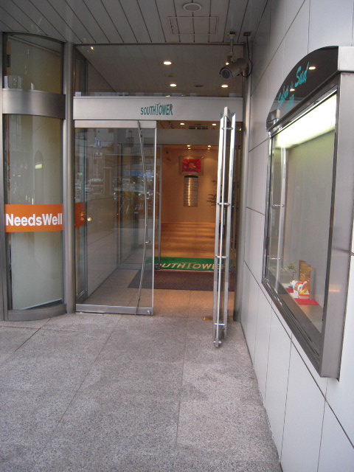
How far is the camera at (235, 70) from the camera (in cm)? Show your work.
Edges: (219, 72), (248, 64)
Physical size ≈ 30.2 cm
Size in pixels = √((248 - 219)² + (72 - 64)²) = 30 px
Focal length ≈ 380 px
Depth = focal length · physical size / size in pixels = 380 · 30.2 / 30 = 382.5 cm
